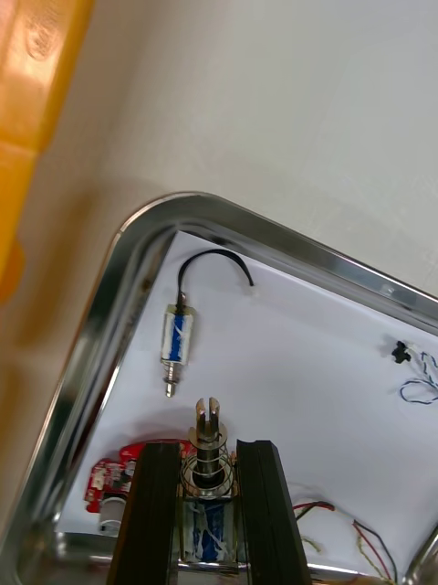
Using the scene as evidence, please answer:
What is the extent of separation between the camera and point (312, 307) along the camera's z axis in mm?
219

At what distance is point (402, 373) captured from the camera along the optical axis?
0.25m

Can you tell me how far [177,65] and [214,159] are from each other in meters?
0.05

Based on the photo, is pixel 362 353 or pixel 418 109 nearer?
pixel 418 109

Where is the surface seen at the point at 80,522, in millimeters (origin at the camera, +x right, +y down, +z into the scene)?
(-85, 156, 231)

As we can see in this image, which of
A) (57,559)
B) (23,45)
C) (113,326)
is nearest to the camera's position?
(23,45)

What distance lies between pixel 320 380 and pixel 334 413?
0.03m

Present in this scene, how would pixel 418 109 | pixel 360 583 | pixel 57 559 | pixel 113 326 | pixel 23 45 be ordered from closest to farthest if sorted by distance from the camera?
pixel 23 45 < pixel 113 326 < pixel 418 109 < pixel 57 559 < pixel 360 583

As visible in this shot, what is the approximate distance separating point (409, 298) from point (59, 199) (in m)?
0.19

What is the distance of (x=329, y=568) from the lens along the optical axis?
293 mm

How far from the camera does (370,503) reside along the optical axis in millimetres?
280

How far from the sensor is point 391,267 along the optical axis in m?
0.23

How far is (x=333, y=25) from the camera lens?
7.04 inches

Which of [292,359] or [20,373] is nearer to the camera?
[20,373]

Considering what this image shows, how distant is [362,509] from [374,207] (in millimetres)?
235

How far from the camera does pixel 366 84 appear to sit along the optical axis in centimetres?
19.0

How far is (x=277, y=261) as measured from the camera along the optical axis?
19.9 centimetres

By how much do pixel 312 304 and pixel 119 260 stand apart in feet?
0.39

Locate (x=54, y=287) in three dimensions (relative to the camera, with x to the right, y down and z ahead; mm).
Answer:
(-81, 2, 186)

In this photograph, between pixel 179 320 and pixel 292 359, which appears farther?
pixel 292 359

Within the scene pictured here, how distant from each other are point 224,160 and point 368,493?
0.886ft

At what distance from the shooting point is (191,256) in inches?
7.65

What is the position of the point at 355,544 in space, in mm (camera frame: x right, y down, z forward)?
(119, 214, 291)
